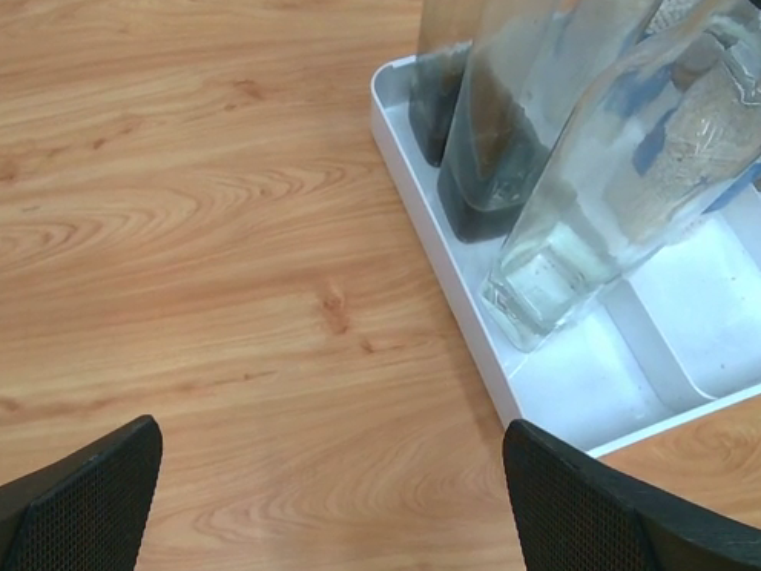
Query: Is the white divided plastic tray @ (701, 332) on the left or right of the gripper as seen in the photo?
Result: right
Query: How far forward is the white divided plastic tray, measured from the fingertips along where the gripper points?
Result: 0.165 metres
